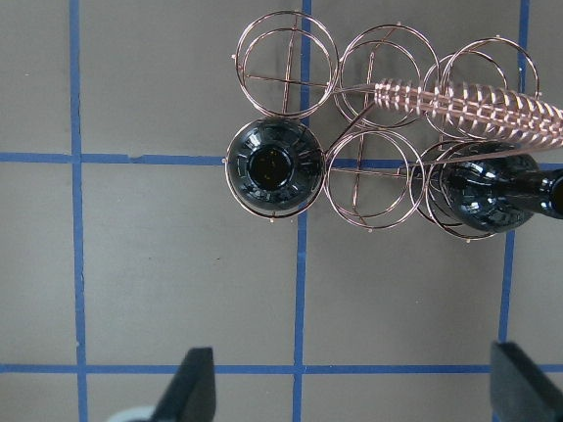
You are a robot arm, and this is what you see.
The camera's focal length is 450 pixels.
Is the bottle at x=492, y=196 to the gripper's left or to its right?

right

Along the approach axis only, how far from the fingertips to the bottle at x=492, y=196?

0.171 metres

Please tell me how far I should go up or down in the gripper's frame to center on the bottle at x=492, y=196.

0.036 metres up

